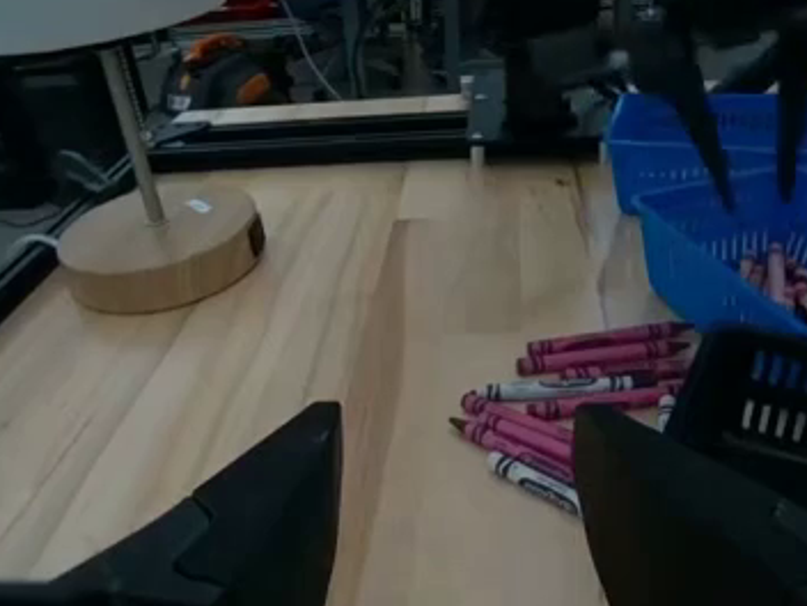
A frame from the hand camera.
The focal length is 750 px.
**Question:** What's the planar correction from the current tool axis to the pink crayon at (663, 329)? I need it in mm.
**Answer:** It's 133 mm right and 91 mm down.

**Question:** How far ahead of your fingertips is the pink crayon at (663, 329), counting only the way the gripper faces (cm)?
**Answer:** About 27.9 cm, forward only.

